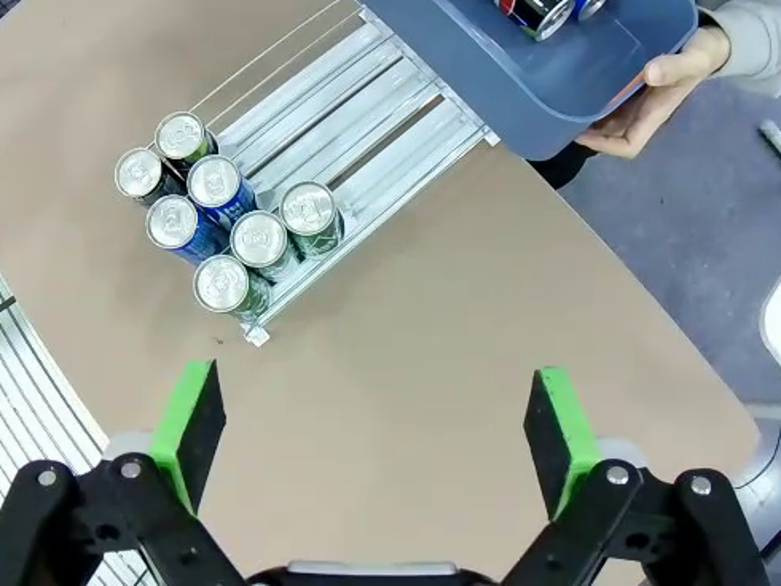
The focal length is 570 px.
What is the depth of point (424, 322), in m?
0.631
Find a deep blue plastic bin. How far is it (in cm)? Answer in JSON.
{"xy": [520, 93], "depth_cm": 38.4}
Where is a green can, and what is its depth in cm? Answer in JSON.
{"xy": [311, 215], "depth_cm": 51.4}
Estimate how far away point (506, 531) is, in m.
0.572
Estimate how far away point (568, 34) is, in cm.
46.9
